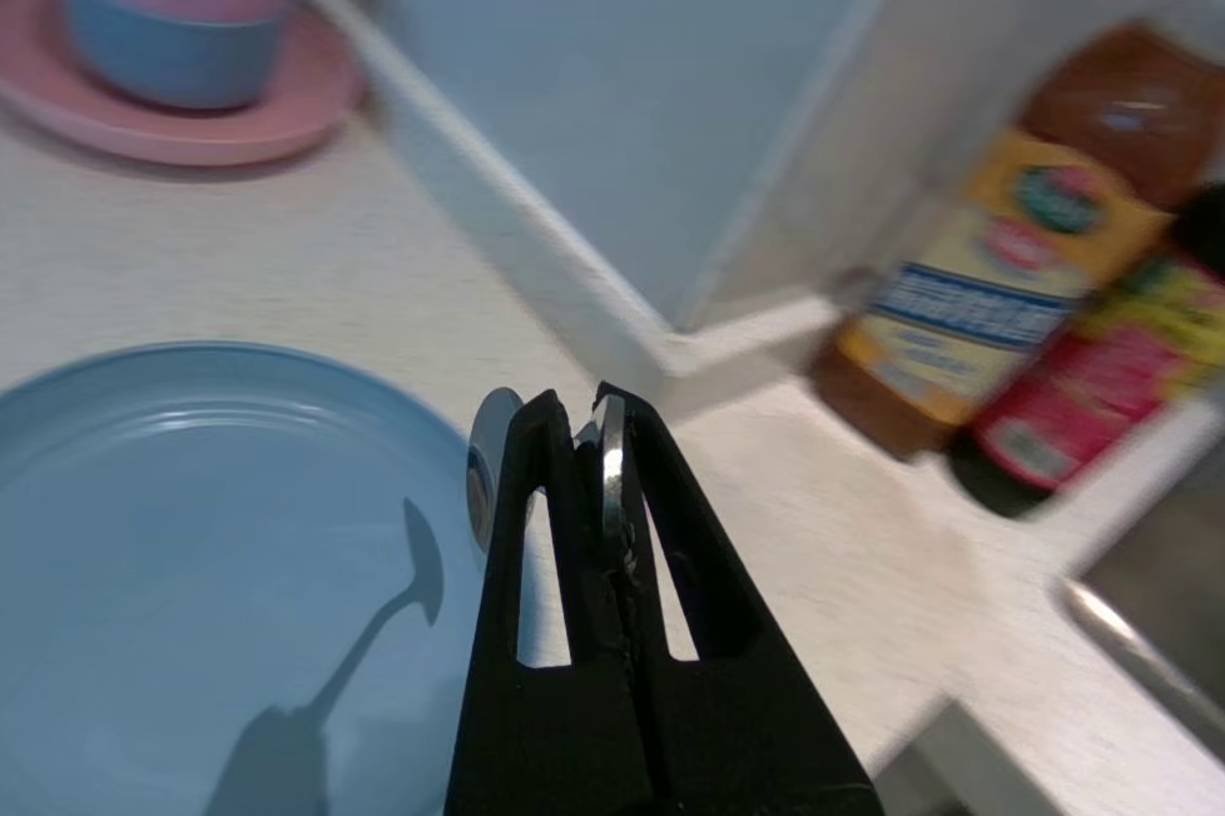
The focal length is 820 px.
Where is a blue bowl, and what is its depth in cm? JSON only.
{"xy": [173, 51], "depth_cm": 40.8}
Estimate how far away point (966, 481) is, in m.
0.44
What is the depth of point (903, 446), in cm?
43.9
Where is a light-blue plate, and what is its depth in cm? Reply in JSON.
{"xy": [109, 601], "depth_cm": 26.0}
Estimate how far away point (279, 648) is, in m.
0.27
